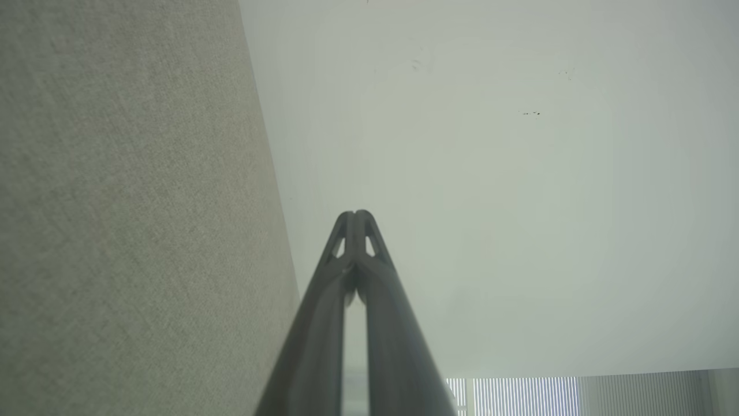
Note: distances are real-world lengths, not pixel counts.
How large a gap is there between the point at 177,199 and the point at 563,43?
64.6cm

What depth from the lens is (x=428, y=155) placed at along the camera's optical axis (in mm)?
640

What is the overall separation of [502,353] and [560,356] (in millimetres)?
200

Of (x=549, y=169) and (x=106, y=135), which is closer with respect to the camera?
(x=106, y=135)

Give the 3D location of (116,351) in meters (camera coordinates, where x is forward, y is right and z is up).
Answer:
(0.153, -0.143, -0.087)

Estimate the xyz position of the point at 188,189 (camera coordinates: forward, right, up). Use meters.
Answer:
(0.214, -0.137, 0.007)

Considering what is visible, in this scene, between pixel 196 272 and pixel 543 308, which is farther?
pixel 543 308

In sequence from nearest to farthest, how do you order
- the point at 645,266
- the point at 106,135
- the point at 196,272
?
the point at 106,135, the point at 196,272, the point at 645,266

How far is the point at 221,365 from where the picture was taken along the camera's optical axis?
10.20 inches

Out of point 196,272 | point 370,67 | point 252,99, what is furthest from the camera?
point 370,67

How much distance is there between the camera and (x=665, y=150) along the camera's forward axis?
0.59 m

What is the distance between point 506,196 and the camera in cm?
68.0

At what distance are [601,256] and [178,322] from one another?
37.45 inches

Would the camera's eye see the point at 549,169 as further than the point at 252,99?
Yes

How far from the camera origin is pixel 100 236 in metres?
0.14

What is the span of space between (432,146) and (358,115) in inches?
7.02

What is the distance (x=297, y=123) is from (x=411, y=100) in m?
0.24

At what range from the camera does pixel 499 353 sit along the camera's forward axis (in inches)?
36.19

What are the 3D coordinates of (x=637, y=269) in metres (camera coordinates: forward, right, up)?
(0.749, 0.751, -0.197)

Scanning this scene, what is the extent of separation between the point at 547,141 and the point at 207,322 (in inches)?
26.75

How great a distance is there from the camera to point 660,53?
1.614 feet

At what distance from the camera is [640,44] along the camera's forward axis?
0.49 metres

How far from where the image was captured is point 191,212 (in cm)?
21.7
